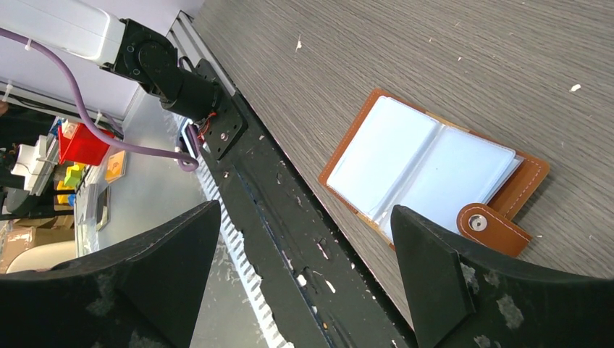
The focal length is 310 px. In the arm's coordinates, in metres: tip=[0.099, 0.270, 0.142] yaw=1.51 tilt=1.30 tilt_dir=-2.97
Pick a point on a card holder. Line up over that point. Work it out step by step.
Card holder: pixel (499, 235)
Where the gripper would land: (411, 238)
Gap right in the image ≈ 0.066 m
Gap up in the image ≈ -0.008 m
Image right, in the arm's axes = (cos(yaw), sin(yaw)) = (cos(1.51), sin(1.51)) = (0.061, 0.998)
Image up, in the arm's axes = (-sin(yaw), cos(yaw)) = (-0.998, 0.061)
Move = gap right × image right + gap up × image up = 0.066 × (0.061, 0.998) + (-0.008) × (-0.998, 0.061) = (0.012, 0.065) m
Target = tip + move = (0.099, 0.270) + (0.012, 0.065) = (0.111, 0.335) m
Distance to move = √(0.012² + 0.065²) = 0.066 m
Lined up before moving (within 0.02 m)? 0.066 ≥ 0.02, so no
